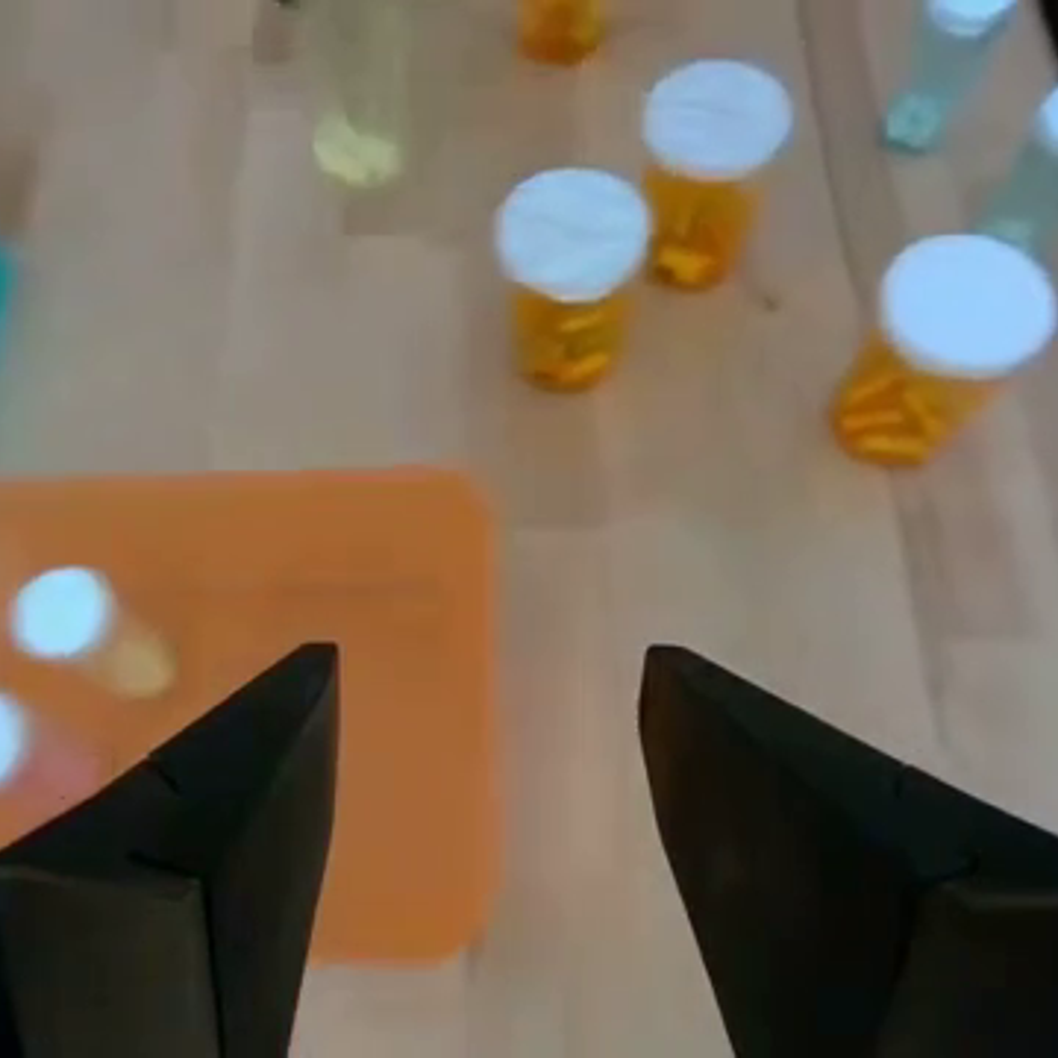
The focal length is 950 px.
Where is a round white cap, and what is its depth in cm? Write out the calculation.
Pixel: (718, 113)
Endpoints: (645, 121), (792, 121)
Size in the image = 792 - 645 = 147 px
True size: about 4.5 cm
Distance from the camera = focal length * true size / size in the image = 950 * 4.5 / 147 = 29.1 cm
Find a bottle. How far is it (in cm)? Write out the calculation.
Pixel: (965, 295)
Endpoints: (835, 434), (1021, 254)
Size in the image = sqrt((1021 - 835)^2 + (434 - 254)^2) = 259 px
True size: about 7.6 cm
Distance from the camera = focal length * true size / size in the image = 950 * 7.6 / 259 = 27.9 cm
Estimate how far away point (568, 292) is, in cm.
28.8
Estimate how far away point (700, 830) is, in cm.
9.0
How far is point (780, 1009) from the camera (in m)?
0.08
